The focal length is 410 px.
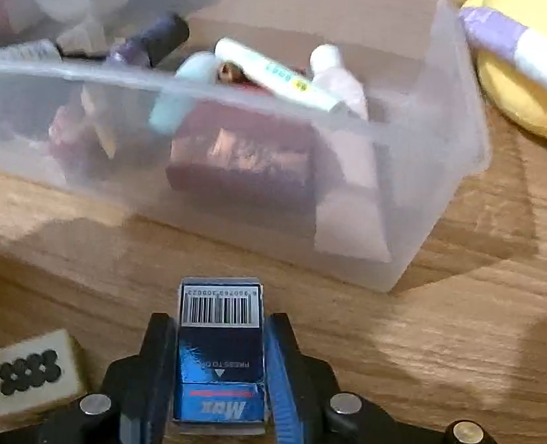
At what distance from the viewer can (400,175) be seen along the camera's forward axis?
4.22 inches

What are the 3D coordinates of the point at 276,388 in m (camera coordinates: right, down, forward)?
(0.002, 0.041, 0.095)

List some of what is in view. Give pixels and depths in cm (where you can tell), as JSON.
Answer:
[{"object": "mahjong tile", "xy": [34, 373], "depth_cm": 10.6}, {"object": "small blue Max box", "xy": [220, 357], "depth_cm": 11.5}, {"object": "bin", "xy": [454, 66]}]

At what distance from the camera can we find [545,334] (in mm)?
144

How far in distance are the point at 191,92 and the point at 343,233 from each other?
67mm

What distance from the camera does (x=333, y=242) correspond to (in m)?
0.141

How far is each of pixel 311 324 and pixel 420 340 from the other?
0.042m

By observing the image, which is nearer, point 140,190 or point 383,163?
point 383,163

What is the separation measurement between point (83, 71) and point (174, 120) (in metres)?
0.034

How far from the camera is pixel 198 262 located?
15.8cm

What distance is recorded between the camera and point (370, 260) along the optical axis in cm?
14.2

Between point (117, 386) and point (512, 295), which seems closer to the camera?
point (117, 386)

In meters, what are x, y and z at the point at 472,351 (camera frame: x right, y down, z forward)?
(0.078, 0.049, 0.139)

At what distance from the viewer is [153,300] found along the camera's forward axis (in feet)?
0.477

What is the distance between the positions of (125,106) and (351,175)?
2.85 inches

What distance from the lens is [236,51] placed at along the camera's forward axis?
233mm

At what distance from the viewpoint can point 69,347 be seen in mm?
114

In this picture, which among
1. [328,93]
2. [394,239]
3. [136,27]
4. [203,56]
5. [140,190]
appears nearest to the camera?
[394,239]
